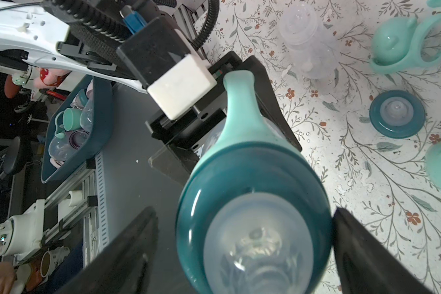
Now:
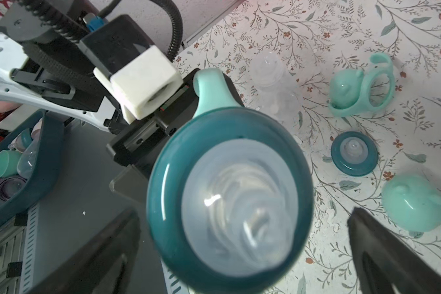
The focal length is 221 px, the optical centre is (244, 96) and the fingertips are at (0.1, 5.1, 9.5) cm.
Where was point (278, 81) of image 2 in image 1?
[311, 37]
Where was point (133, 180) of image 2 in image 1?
[167, 159]
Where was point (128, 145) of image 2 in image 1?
[164, 123]
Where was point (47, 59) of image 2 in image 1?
[87, 36]
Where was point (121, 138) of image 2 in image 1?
[157, 118]
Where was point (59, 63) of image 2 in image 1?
[99, 40]
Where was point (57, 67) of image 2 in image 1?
[97, 43]
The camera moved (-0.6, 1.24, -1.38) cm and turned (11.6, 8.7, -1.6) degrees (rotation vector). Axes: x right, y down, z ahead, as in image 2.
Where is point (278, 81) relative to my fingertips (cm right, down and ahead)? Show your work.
Same point in image 1: (311, 37)
Lens distortion: small
Without the rotation = (311, 37) rotated by (-11.6, -8.7, 1.6) degrees = (275, 86)
Parallax in y = 86 − 81 = 5 px, too small to triangulate
Estimated depth ≈ 33.6 cm
Right of the camera ≈ 5.1 cm
Down from the camera ≈ -2.0 cm
Offset = (right, down, depth) − fingertips = (5.1, -2.0, 33.6) − (0.1, 5.1, 9.5) = (5.0, -7.1, 24.1) cm
Would the fingertips close on that exact spot? no
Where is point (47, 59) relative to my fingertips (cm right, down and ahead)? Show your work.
Same point in image 1: (87, 36)
Lens distortion: small
Without the rotation = (87, 36) rotated by (-11.6, -8.7, 1.6) degrees = (39, 72)
Parallax in y = 72 − 59 = 13 px
Pixels from centre = 72 − 96 = -24 px
Depth = (focal length × move down − pixels from centre × move ahead) ÷ parallax = (221 × 1.24 − (-24) × (-1.38)) ÷ 13 = (274.04 − 33.12) ÷ 13 = 240.92 ÷ 13 = 18.5 cm
Right of the camera ≈ -16.5 cm
Down from the camera ≈ -2.9 cm
Offset = (right, down, depth) − fingertips = (-16.5, -2.9, 18.5) − (0.1, 5.1, 9.5) = (-16.6, -8.0, 9.0) cm
Would the fingertips close on that exact spot? no
